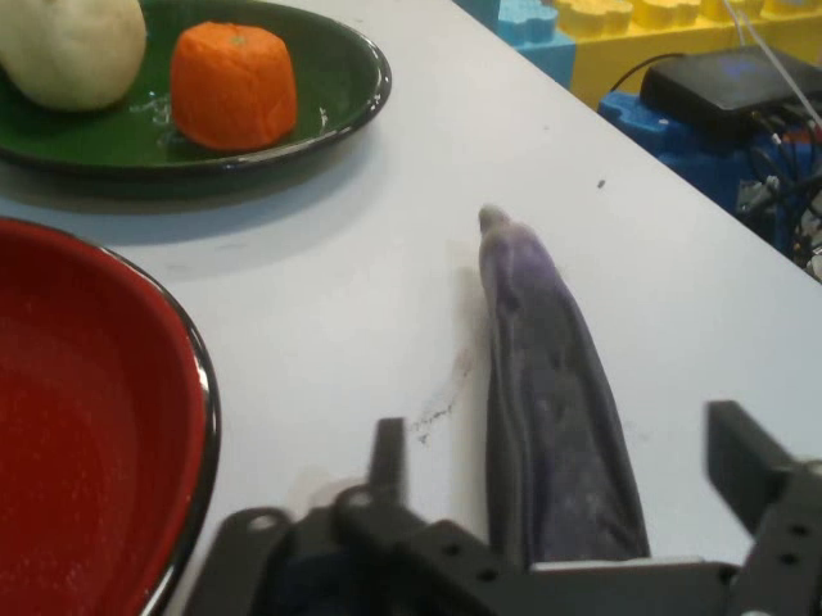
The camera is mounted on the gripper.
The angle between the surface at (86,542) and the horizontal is 7°.
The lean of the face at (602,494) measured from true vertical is 81°.
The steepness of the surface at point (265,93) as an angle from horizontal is 83°.
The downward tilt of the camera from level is 39°.
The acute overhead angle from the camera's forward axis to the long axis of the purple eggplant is 3°.
